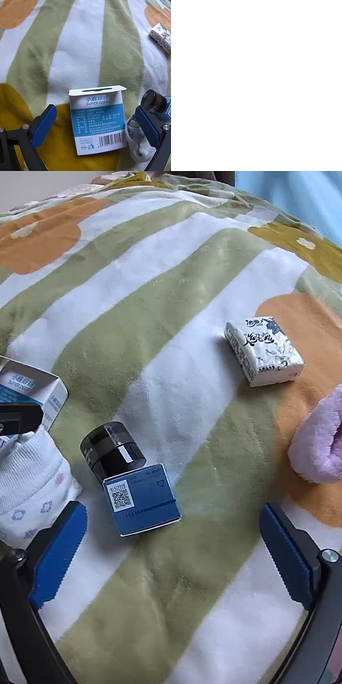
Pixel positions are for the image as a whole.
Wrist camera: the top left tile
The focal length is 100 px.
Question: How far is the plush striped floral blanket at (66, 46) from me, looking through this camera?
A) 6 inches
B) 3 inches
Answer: A

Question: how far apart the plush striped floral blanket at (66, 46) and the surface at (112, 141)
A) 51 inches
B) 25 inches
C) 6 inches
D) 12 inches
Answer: C

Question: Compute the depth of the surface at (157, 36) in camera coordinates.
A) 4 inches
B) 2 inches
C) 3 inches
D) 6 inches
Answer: D

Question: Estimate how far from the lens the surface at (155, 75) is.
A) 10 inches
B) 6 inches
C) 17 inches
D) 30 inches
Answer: B

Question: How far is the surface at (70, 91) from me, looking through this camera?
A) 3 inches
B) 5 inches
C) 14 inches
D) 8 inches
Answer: B

